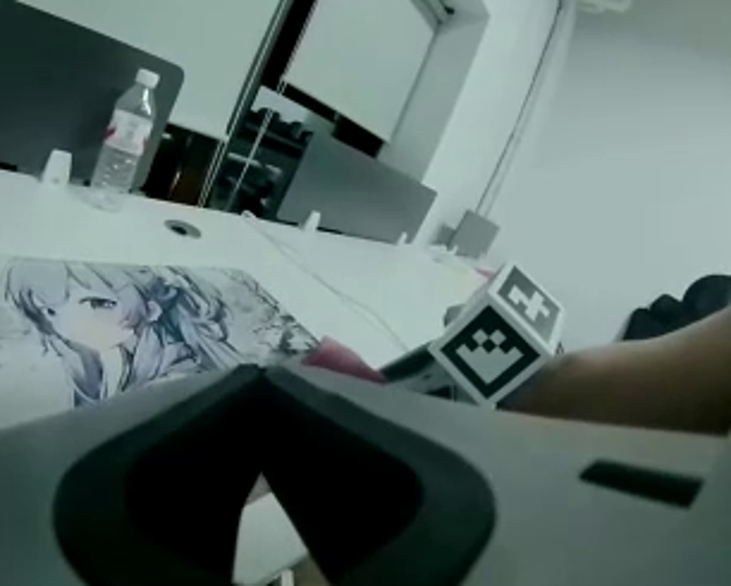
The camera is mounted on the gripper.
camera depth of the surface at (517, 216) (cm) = 248
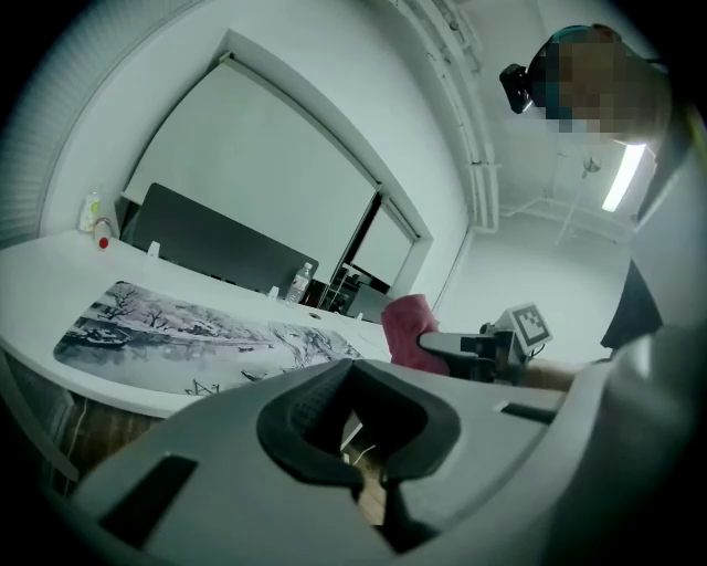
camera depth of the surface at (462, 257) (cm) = 246
